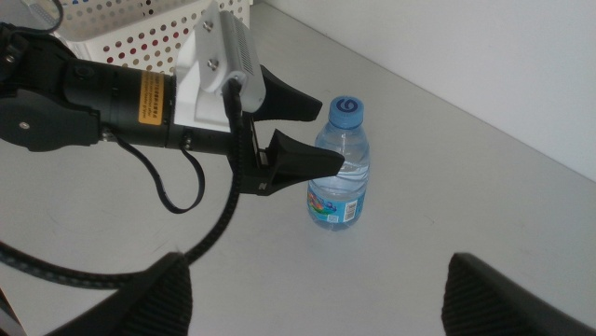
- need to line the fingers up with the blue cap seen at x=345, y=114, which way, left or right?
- right
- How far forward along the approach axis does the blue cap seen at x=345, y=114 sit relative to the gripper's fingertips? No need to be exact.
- approx. 27 cm
